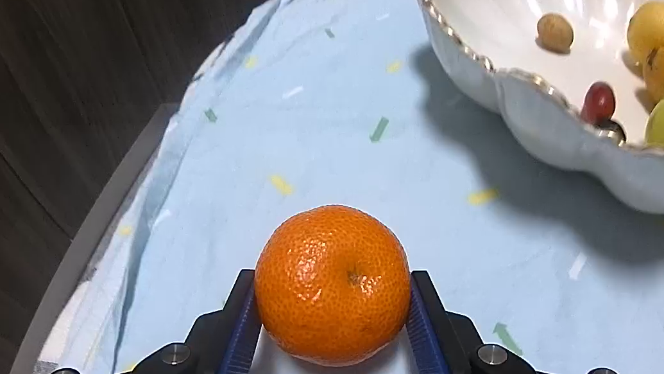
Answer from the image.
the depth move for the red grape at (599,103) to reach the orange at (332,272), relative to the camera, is closer
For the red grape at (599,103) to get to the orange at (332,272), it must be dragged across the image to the left.
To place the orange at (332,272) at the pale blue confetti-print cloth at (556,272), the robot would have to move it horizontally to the right in the image.
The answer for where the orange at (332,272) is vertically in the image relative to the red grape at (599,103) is down.
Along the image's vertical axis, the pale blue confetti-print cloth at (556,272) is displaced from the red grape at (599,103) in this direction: down.
